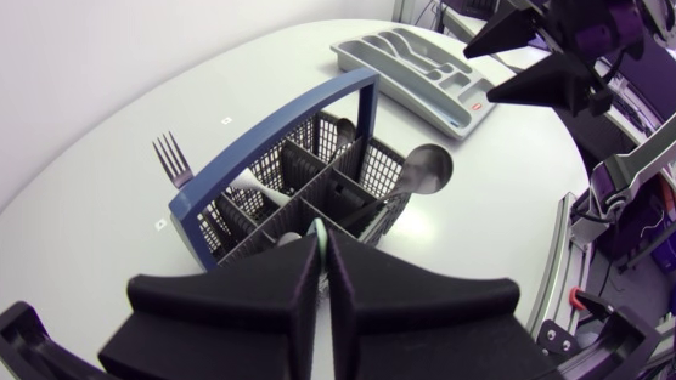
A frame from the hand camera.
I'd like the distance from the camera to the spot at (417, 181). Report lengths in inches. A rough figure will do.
9 inches.
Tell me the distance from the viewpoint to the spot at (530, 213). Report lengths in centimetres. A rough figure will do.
41 centimetres.
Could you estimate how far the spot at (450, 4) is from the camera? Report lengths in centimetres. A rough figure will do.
109 centimetres.
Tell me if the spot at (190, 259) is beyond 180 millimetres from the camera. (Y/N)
Y.
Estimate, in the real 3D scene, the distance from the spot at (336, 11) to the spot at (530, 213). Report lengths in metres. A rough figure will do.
0.95 metres.
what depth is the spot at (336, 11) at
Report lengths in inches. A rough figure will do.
36 inches.
